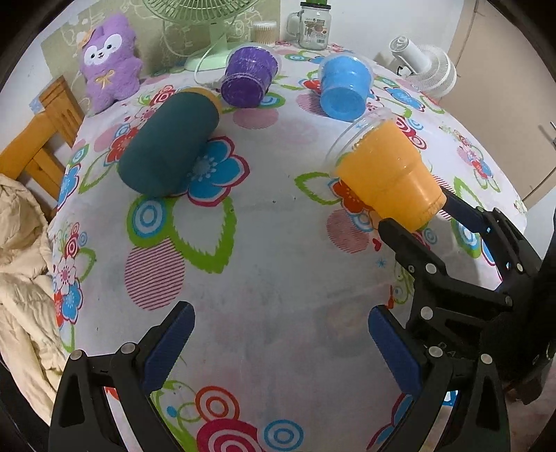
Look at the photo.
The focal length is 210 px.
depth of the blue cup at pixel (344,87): 174 millimeters.
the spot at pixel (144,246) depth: 151 millimeters.
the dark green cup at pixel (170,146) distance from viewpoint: 142 millimeters.
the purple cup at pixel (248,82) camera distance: 186 millimeters.
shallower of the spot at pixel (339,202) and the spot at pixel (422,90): The spot at pixel (339,202).
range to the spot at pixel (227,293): 139 millimeters.
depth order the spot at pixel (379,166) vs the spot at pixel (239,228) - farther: The spot at pixel (239,228).
